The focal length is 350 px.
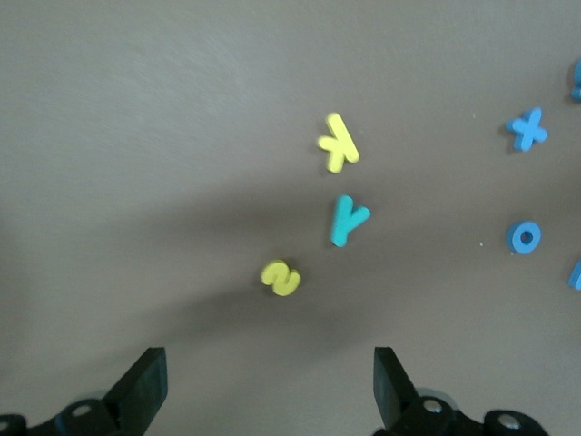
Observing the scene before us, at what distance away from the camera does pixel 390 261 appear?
25.6 cm

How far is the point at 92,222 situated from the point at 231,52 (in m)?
0.134

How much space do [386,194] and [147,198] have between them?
15.8 centimetres

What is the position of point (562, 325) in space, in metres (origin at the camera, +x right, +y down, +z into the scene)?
(0.229, 0.088, 0.297)

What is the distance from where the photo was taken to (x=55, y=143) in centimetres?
20.3

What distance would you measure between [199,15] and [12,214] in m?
0.161

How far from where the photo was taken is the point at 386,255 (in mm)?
255

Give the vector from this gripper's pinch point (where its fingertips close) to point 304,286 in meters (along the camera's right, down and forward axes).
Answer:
(0.018, -0.017, 0.083)

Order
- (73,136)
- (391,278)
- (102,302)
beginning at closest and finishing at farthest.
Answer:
(73,136) → (102,302) → (391,278)

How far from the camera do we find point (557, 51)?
250 millimetres

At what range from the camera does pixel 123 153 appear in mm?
211

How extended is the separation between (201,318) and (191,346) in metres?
0.022

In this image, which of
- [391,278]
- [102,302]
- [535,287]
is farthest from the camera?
[535,287]

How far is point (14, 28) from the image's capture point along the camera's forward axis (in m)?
0.190

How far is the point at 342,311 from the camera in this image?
0.257 m

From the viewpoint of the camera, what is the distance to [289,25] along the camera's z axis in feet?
0.703

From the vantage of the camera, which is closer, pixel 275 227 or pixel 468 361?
pixel 275 227

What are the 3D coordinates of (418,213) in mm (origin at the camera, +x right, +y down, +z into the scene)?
(91, -7, 253)

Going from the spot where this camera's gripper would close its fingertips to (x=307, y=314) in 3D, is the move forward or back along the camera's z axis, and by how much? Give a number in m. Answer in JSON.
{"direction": "forward", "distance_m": 0.088}

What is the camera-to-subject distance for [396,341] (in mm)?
270

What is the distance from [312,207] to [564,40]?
216mm

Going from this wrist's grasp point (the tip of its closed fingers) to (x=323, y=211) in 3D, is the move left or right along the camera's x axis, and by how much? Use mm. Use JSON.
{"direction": "right", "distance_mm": 31}

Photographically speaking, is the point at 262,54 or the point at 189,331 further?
the point at 189,331

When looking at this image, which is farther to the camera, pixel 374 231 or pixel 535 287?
pixel 535 287

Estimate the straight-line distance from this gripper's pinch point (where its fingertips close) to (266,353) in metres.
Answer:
0.094

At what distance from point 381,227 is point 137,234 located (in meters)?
0.164

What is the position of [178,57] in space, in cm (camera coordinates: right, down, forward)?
(-6.8, -9.7, 20.7)
